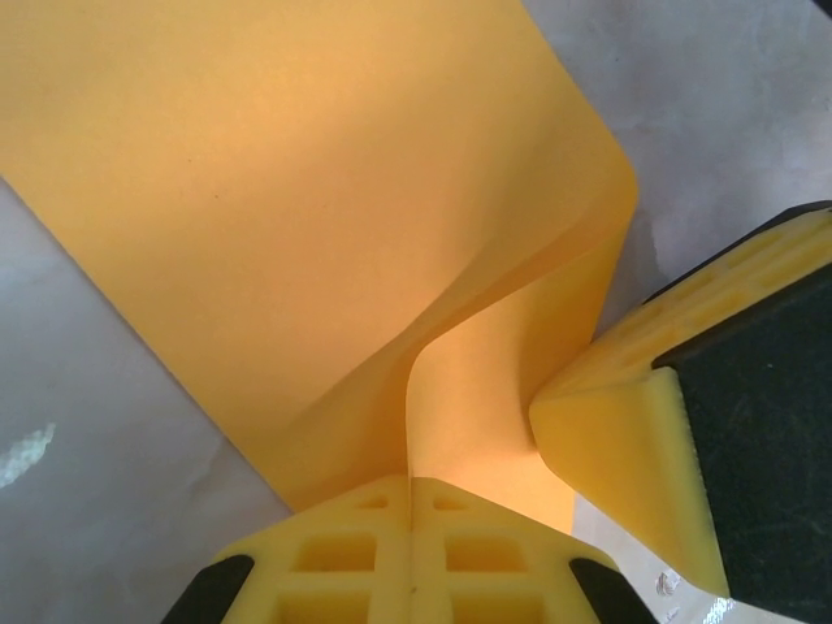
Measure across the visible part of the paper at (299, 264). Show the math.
True size ≈ 10.7 cm
Opposite edges: (79, 264), (612, 264)
Size in pixels = 612 - 79 = 533 px
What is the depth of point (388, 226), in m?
0.10
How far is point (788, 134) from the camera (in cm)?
15.2
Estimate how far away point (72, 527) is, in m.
0.07
